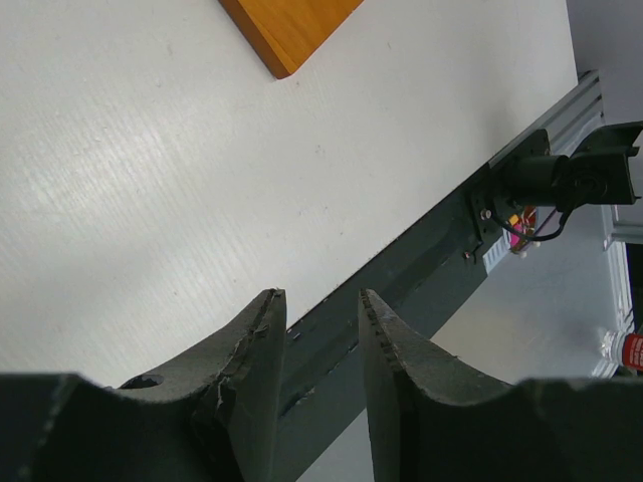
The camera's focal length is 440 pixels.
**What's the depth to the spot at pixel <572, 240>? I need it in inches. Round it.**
About 27 in

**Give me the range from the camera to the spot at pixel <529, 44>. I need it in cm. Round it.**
About 57 cm

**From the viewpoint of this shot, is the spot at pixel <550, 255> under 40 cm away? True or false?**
False

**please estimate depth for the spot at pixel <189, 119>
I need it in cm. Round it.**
About 30 cm

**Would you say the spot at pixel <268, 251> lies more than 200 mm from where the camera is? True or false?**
True

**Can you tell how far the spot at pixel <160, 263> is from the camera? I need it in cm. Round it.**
About 30 cm

